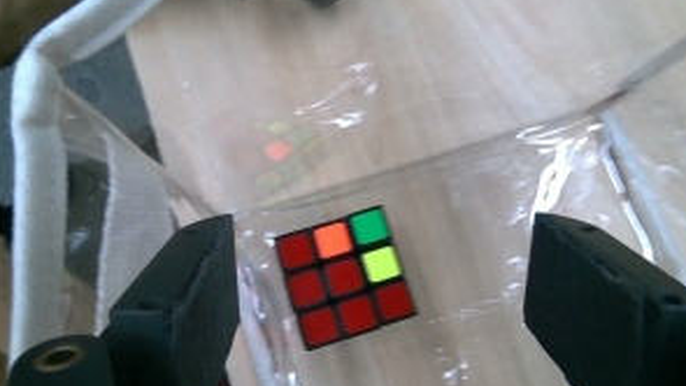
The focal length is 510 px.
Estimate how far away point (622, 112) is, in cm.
29.9
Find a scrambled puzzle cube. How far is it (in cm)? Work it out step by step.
Location: (338, 256)
Edges: (288, 295), (399, 259)
Size in pixels = sqrt((399 - 288)^2 + (295 - 259)^2) = 117 px
Real size: about 5.6 cm
Distance = focal length * real size / size in pixels = 510 * 5.6 / 117 = 24.4 cm
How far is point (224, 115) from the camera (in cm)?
31.1
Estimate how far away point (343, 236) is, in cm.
24.4
